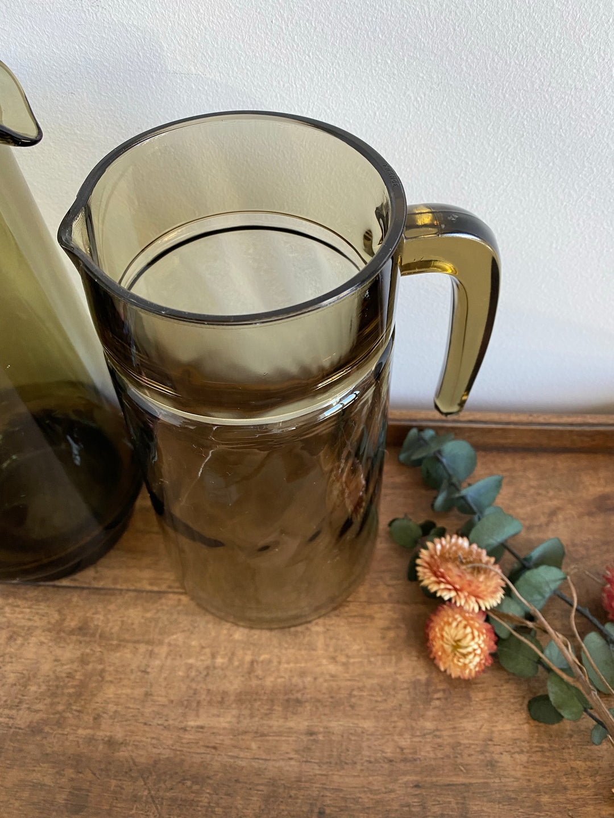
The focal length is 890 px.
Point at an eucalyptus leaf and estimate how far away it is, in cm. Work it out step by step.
Position in the image: (540, 558)
Edge pixels: (509, 575), (563, 546)
Apparent size = sqrt((563 - 509)^2 + (575 - 546)^2) = 61 px
True size ≈ 2.8 cm
Depth = focal length * true size / apparent size = 890 * 2.8 / 61 = 40.9 cm
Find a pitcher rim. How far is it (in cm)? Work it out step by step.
Position in the image: (251, 317)
Edge pixels: (57, 238), (406, 213)
Apparent size = sqrt((406 - 57)^2 + (238 - 213)^2) = 350 px
True size ≈ 11.1 cm
Depth = focal length * true size / apparent size = 890 * 11.1 / 350 = 28.2 cm
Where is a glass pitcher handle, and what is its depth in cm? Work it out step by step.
Position in the image: (469, 288)
Edge pixels: (446, 204), (459, 410)
Apparent size = sqrt((459 - 446)^2 + (410 - 204)^2) = 206 px
True size ≈ 7.4 cm
Depth = focal length * true size / apparent size = 890 * 7.4 / 206 = 32.0 cm
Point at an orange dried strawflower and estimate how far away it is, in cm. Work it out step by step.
Position in the image: (460, 572)
Edge pixels: (422, 550), (501, 599)
Apparent size = sqrt((501 - 422)^2 + (599 - 550)^2) = 93 px
True size ≈ 4.0 cm
Depth = focal length * true size / apparent size = 890 * 4.0 / 93 = 38.3 cm
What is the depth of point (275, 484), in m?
0.339
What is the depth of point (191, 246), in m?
0.368
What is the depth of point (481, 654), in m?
0.370
